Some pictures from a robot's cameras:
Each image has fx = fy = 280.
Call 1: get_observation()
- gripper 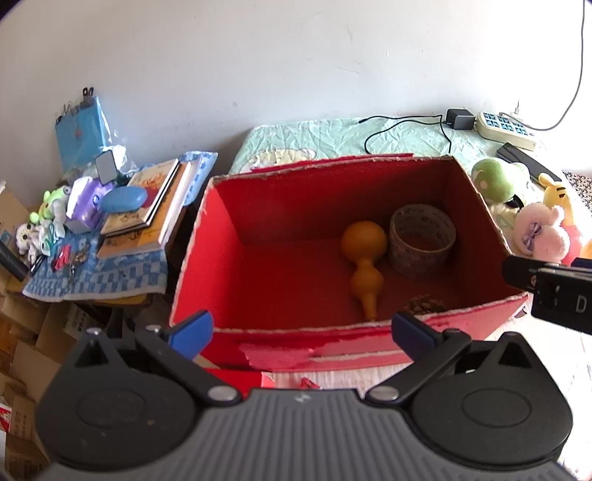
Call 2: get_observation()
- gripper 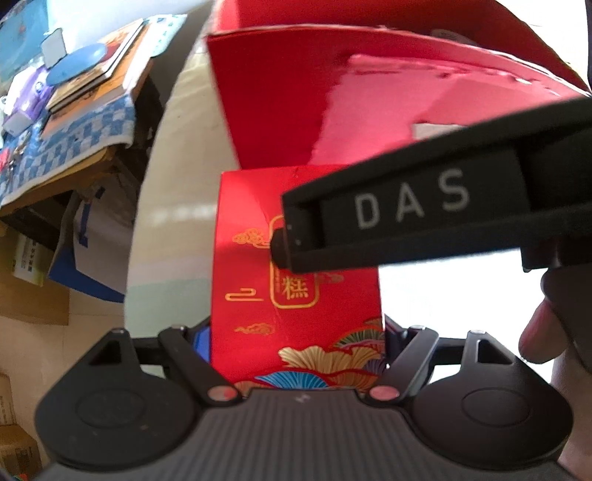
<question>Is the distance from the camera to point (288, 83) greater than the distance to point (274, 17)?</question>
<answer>No</answer>
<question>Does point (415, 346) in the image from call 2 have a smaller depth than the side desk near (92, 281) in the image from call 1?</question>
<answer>Yes</answer>
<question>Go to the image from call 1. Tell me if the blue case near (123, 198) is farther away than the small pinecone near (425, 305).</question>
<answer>Yes</answer>
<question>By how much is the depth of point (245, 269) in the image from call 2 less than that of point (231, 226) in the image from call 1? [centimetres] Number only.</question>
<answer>22.0</answer>
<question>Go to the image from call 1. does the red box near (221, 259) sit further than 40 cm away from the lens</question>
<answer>No</answer>
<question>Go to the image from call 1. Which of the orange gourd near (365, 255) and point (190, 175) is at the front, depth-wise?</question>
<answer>orange gourd near (365, 255)</answer>
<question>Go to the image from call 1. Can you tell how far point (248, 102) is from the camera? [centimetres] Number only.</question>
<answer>57.1</answer>
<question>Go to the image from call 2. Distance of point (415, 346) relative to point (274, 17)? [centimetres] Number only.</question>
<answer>32.3</answer>
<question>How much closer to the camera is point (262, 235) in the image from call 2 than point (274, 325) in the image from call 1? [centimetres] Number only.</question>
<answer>18.5</answer>
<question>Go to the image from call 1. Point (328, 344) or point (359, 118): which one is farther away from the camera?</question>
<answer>point (359, 118)</answer>
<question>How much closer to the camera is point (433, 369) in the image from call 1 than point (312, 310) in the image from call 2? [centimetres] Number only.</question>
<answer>5.4</answer>
